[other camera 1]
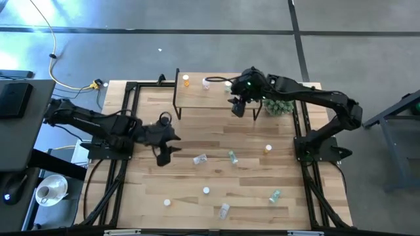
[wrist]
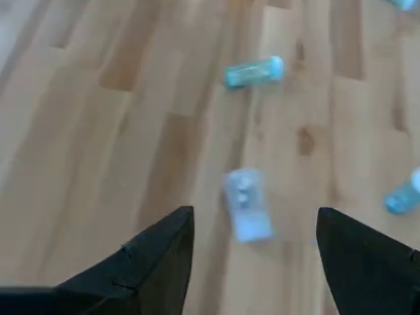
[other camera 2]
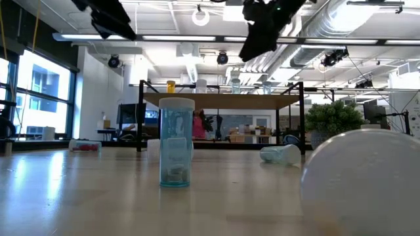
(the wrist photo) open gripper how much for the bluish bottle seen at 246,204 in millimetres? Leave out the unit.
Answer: 36
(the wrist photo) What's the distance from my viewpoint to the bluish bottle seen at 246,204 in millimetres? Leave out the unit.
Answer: 298
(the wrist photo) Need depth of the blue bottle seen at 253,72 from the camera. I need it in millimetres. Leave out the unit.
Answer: 375
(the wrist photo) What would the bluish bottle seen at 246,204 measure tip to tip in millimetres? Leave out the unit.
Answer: 65
